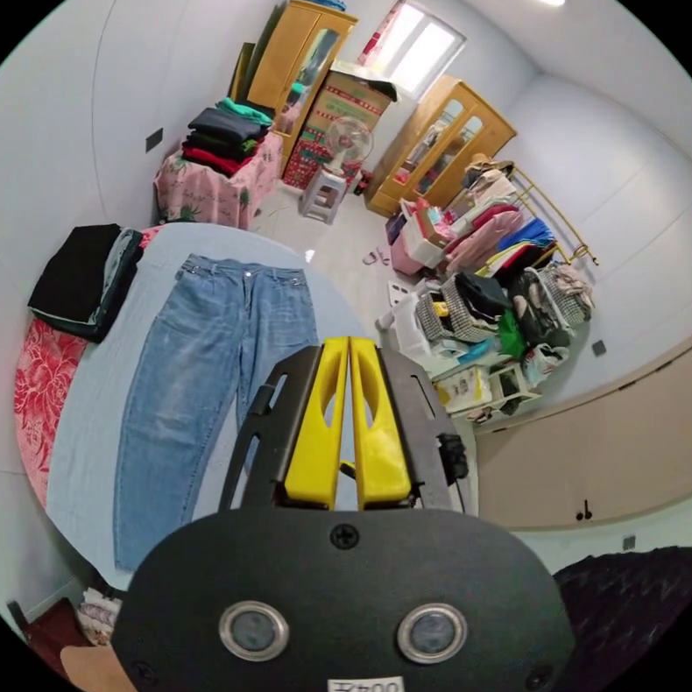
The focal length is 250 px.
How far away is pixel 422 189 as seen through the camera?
3159 mm

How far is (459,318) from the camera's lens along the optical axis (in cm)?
166.9

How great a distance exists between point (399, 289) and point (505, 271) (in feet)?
4.06

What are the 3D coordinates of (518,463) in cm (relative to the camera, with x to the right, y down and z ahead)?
(168.1, 115.4, 189.4)

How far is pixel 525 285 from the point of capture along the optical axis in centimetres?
164.6

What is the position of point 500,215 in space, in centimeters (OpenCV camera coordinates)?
(143.3, -120.1, 182.4)

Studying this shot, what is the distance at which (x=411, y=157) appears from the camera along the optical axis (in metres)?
2.74

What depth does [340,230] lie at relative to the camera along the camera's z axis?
279.3cm

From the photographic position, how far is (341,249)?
104.35 inches

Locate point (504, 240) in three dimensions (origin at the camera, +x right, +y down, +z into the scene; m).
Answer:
(1.526, -1.009, 1.942)

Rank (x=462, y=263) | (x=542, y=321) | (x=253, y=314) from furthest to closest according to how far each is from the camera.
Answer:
1. (x=462, y=263)
2. (x=542, y=321)
3. (x=253, y=314)

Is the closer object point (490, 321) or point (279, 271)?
point (279, 271)

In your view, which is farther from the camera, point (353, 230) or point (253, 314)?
point (353, 230)

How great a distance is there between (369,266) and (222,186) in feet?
5.93

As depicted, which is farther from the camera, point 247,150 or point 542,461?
point 542,461

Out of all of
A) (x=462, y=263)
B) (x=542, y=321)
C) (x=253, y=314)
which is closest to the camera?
(x=253, y=314)

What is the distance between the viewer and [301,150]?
93.12 inches

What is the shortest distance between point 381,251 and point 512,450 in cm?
271.8

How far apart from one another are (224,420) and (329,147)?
8.677ft

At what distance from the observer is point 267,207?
2427mm

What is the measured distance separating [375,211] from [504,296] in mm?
2552

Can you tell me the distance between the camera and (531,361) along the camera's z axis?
1.65 metres

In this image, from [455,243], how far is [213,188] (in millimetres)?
2273
